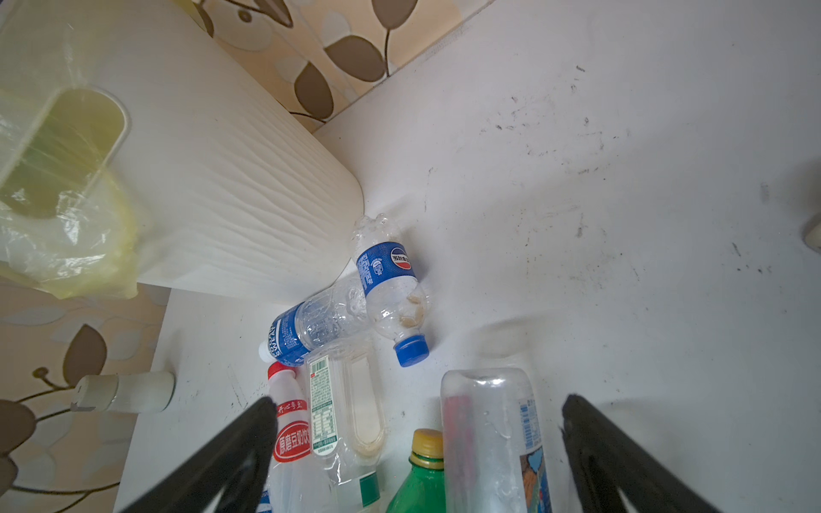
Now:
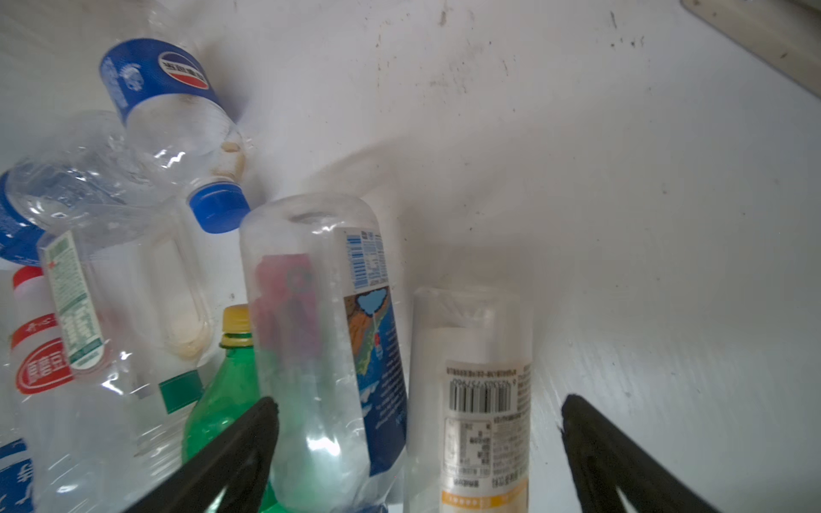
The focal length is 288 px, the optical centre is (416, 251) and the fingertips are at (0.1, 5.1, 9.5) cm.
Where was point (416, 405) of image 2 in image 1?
out of view
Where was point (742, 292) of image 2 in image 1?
out of view
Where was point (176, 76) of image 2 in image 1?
[398, 264]
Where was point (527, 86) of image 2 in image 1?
[658, 292]
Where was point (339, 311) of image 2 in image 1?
[515, 465]
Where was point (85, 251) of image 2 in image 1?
[331, 370]
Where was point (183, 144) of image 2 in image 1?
[394, 306]
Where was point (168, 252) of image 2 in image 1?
[361, 368]
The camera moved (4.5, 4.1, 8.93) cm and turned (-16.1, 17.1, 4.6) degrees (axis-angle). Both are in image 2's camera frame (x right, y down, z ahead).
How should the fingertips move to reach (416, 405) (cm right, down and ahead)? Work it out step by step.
Same point in image 1: out of view, so can't triangulate
Depth ≈ 13.1 cm
Right of the camera ≈ 0.0 cm
Down from the camera ≈ 6.5 cm
Offset = (right, down, depth) - fingertips = (0.0, 6.5, 13.1) - (0.1, 5.1, 9.5) = (-0.1, 1.4, 3.6) cm
Would the fingertips close on that exact spot? no
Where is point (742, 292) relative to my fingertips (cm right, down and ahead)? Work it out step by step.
Same point in image 1: out of view, so can't triangulate
Depth ≈ 14.3 cm
Right of the camera = (x - centre x) * depth / focal length = (742 - 416) * 14.3 / 288 = 16.2 cm
Down from the camera = (y - centre y) * depth / focal length = (292 - 251) * 14.3 / 288 = 2.0 cm
Offset = (right, down, depth) - fingertips = (16.2, 2.0, 14.3) - (0.1, 5.1, 9.5) = (16.1, -3.1, 4.8) cm
Would the fingertips close on that exact spot? no
